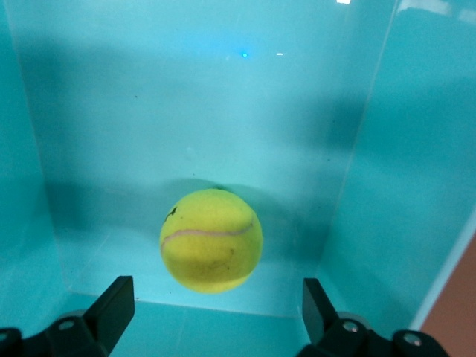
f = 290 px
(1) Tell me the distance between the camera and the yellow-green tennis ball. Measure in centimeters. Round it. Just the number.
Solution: 17
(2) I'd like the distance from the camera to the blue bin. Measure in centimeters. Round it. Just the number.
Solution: 18
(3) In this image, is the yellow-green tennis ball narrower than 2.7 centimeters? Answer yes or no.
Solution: no
